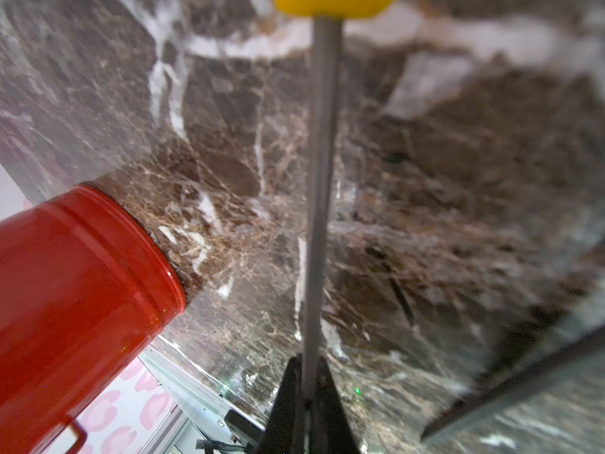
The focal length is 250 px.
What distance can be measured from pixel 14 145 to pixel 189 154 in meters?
0.170

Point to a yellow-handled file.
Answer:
(320,157)

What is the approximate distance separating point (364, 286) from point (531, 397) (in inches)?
1.90

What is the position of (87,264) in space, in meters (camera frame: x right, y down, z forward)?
(-0.096, 0.016, 0.116)

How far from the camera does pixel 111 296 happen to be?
12.0 cm

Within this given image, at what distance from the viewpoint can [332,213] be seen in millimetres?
63

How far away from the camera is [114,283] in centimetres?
12.0

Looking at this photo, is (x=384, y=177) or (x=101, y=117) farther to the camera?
(x=101, y=117)

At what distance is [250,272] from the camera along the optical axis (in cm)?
10.0

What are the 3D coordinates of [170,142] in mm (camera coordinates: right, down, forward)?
(-42, -25, 81)

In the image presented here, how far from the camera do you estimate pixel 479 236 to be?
0.048 metres

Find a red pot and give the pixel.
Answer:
(51, 295)

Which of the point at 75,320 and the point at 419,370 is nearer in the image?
the point at 419,370

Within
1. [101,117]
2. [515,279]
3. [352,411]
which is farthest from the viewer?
[352,411]

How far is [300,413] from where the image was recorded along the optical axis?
0.219 ft

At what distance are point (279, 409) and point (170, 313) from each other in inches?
4.14

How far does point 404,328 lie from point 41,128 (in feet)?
0.599

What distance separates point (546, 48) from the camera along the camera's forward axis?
3.2 cm

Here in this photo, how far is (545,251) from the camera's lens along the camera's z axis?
0.044 m
